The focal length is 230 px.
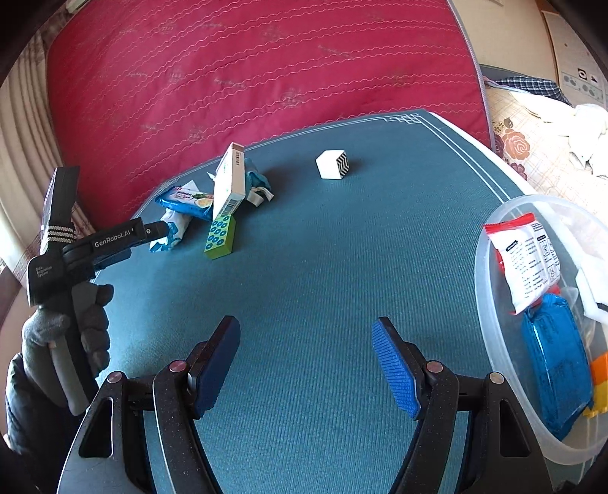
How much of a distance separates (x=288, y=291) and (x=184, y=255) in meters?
0.18

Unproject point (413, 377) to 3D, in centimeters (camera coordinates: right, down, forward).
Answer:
(3.8, 4.2, 6.8)

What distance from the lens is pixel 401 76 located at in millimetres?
474

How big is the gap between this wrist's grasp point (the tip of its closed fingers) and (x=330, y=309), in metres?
0.05

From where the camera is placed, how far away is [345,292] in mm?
178

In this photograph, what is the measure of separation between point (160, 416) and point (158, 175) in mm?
856

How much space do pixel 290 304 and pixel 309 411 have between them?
0.284 feet

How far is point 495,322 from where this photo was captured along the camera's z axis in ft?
0.30

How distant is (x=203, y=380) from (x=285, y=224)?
0.684 feet

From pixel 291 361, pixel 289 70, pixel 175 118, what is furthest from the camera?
pixel 175 118

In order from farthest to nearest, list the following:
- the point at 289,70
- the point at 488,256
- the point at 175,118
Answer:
the point at 175,118, the point at 289,70, the point at 488,256

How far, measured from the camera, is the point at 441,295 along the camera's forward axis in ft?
0.49

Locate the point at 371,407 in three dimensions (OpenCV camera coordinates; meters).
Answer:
(0.040, 0.089, 0.115)

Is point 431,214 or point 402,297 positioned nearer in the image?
point 402,297

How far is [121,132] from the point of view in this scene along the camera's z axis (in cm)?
56.7

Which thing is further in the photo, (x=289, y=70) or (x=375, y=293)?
(x=289, y=70)

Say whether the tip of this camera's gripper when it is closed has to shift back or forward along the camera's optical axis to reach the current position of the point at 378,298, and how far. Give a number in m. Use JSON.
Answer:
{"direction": "forward", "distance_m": 0.036}

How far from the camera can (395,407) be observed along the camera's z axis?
111 mm

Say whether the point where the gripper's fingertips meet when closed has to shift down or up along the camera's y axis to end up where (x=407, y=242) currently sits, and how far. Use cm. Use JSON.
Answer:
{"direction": "up", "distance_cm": 5.0}

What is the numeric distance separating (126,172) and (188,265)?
28.73 inches

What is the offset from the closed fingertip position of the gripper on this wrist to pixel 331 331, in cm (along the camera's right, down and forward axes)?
(1.8, 1.6, 3.0)

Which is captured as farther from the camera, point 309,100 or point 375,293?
point 309,100

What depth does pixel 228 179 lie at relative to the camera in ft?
0.88

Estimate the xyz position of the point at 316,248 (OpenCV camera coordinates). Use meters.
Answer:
(0.011, -0.009, 0.221)

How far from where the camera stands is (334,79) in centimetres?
50.5

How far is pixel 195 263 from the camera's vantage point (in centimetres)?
26.6

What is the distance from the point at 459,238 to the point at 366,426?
0.550 feet
